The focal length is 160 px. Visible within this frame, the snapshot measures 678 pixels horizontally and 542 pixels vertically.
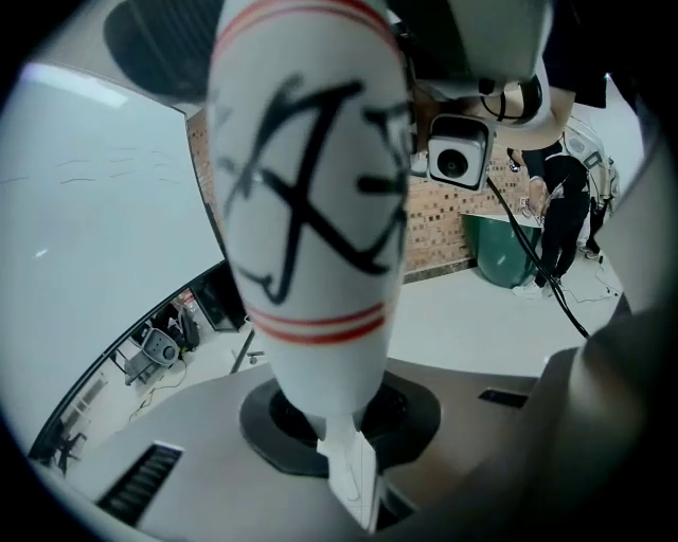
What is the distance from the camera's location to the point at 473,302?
3.566ft

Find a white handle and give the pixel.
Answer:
(307, 211)

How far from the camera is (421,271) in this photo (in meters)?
1.577

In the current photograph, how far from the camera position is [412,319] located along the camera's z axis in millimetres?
1168

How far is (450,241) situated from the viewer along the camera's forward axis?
1447 mm

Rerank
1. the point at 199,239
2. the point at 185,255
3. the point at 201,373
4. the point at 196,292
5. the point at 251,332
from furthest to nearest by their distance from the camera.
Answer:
the point at 196,292, the point at 201,373, the point at 251,332, the point at 199,239, the point at 185,255

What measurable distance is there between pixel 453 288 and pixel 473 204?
0.891 meters

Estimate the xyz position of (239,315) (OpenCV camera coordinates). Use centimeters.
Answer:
(-106.3, 59.0, 163.2)

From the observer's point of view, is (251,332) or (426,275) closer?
(251,332)

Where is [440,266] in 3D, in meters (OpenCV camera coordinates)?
(1.158, 0.018, 1.540)

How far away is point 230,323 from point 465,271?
2652mm

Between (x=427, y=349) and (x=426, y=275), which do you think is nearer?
(x=427, y=349)

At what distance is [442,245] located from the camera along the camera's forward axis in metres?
1.467

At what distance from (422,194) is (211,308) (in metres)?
2.417

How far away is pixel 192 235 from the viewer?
58.1cm

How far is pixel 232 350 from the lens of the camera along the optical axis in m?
1.263

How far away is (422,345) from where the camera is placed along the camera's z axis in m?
0.929

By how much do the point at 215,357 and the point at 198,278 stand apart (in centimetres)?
117.2
